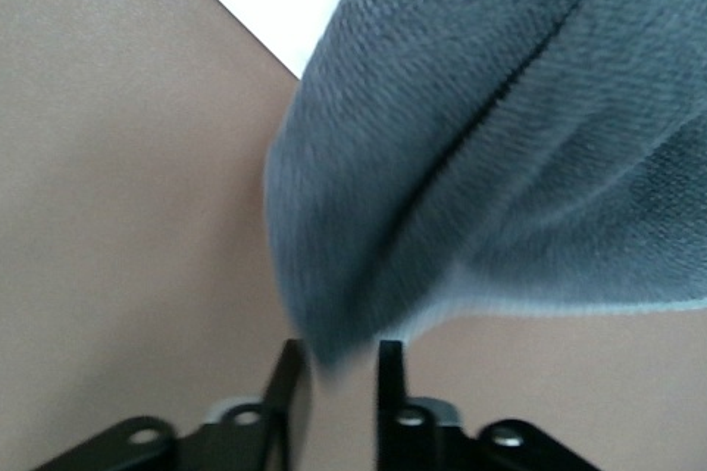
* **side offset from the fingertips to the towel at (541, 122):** right 1.8 in
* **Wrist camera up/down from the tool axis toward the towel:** up
